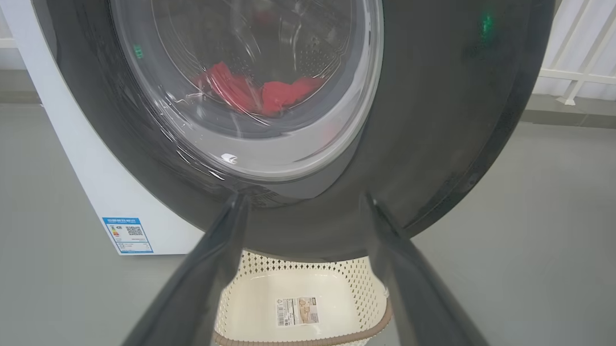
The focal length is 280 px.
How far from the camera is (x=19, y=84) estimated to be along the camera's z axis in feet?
3.126

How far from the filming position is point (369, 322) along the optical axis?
46.8cm

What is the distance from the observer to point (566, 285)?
0.600 meters

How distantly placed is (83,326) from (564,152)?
1531 mm

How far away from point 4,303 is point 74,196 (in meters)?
0.278

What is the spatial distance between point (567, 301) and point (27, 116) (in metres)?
1.693

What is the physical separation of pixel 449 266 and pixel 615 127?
1.398m

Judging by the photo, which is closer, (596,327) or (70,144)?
(70,144)

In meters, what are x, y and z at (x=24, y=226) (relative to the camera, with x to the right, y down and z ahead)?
(-0.654, 0.124, 0.614)

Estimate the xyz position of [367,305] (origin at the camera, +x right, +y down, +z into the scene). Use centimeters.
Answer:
(10.2, 22.6, 48.7)

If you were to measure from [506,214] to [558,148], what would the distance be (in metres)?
0.575

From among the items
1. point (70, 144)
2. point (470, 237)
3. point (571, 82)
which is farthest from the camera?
point (571, 82)

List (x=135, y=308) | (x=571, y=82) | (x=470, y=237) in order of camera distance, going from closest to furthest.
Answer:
(x=135, y=308)
(x=470, y=237)
(x=571, y=82)

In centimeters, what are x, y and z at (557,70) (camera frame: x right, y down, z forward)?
(120.4, -49.5, 129.0)

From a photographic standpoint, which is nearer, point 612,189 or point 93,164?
point 93,164

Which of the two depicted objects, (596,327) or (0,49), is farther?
(0,49)

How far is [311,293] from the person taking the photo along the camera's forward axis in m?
0.546

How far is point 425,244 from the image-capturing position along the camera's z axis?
660mm

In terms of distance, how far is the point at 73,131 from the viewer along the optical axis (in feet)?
1.242

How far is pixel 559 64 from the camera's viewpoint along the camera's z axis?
128.2 centimetres

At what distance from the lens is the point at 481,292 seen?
577mm

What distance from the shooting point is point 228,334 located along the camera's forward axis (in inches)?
18.89

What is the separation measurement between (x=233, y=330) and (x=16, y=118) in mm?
1160
